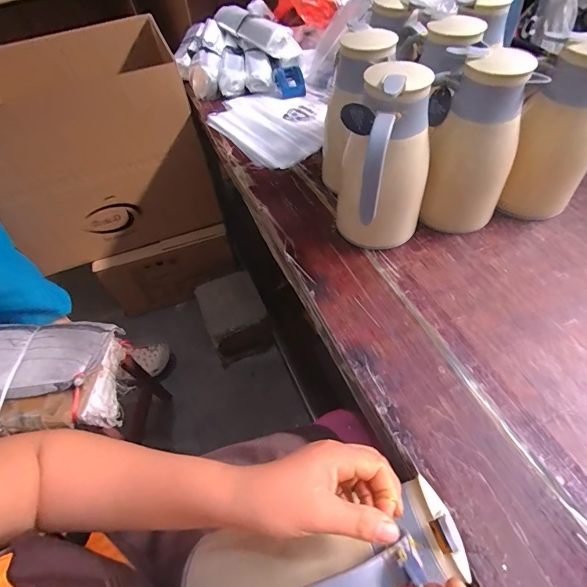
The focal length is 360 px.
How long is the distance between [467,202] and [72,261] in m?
1.219

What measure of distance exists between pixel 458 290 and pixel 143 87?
966 mm

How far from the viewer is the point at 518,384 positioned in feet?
1.501

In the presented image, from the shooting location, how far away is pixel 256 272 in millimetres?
1393

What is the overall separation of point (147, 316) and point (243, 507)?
1.318m

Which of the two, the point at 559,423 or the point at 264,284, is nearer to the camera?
the point at 559,423

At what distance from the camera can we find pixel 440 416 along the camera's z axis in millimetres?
440

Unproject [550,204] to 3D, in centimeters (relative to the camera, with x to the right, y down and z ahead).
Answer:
(43.5, -15.1, 61.5)

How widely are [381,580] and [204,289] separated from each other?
42.20 inches

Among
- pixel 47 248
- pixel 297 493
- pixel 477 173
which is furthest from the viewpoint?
pixel 47 248

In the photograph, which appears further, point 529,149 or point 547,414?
point 529,149

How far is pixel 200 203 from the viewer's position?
1258 millimetres

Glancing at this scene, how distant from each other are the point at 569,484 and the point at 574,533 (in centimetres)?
4.6

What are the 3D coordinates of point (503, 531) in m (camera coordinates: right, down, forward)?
(0.215, 0.242, 0.370)

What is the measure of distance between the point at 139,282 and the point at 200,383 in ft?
1.402

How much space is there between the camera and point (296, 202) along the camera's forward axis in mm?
715

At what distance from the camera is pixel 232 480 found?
0.276 m

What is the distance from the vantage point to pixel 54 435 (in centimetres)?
32.2

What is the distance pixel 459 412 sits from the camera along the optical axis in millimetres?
443

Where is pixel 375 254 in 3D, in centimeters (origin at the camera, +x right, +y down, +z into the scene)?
(13.8, -6.5, 60.9)

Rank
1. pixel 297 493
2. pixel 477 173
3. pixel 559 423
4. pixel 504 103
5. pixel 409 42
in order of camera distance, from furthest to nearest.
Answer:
pixel 409 42 → pixel 477 173 → pixel 504 103 → pixel 559 423 → pixel 297 493

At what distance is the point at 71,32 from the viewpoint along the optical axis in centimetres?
119.7

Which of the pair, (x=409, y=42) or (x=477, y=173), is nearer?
(x=477, y=173)
